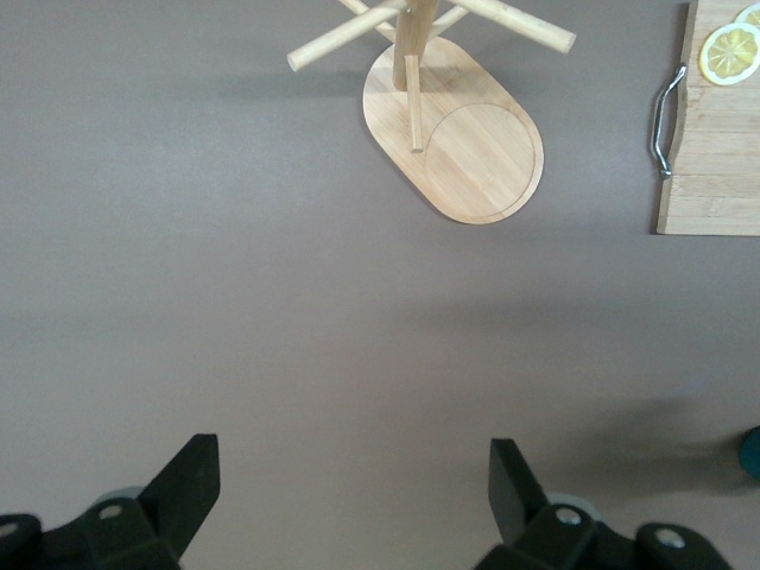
Does the post @ column 416, row 20 lie closer than 140 mm to the tips of the claw? Return a boolean.
False
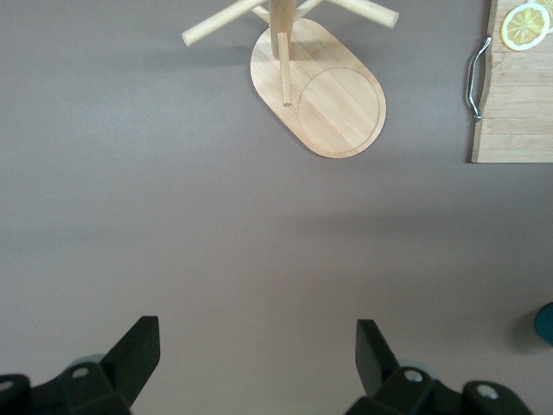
Does the post @ column 277, row 13 lie closer than 100 mm to the tips of the claw? Return a boolean.
False
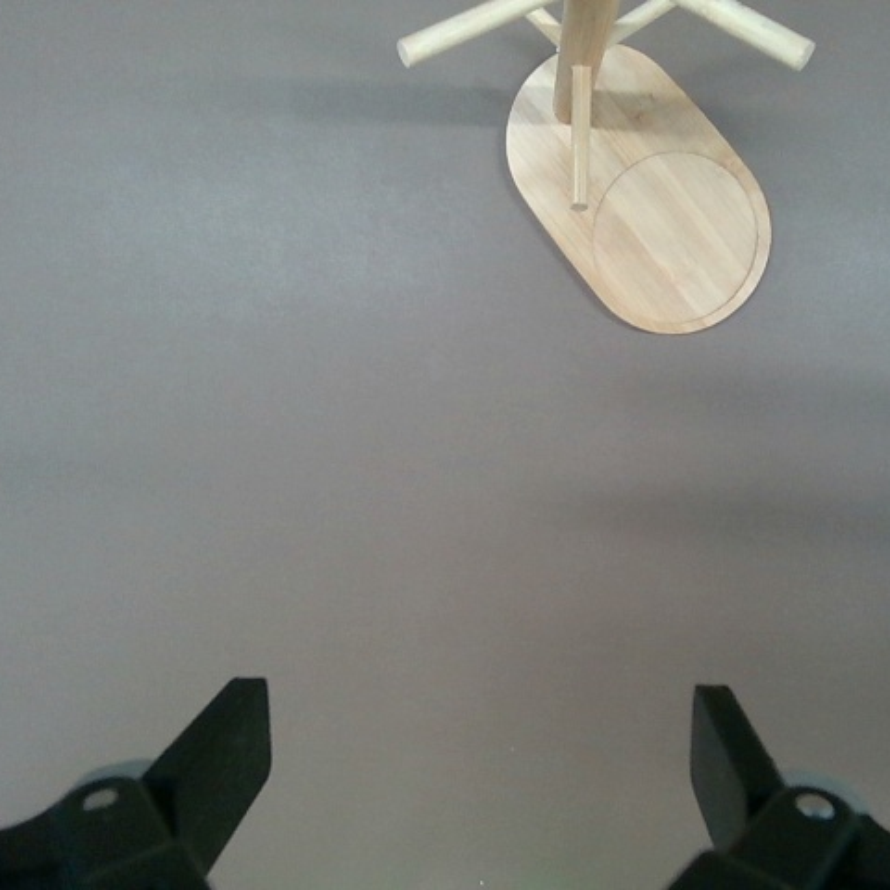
Does the board @ column 672, row 240 lie closer than 220 mm to the tips of the claw? Return a boolean.
False
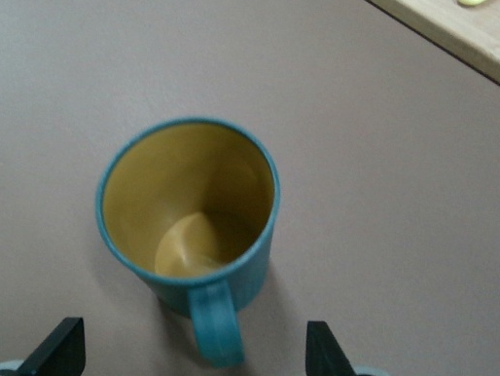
Does the cup @ column 188, row 195 lie closer than 80 mm to the tips of the claw? Return a boolean.
False
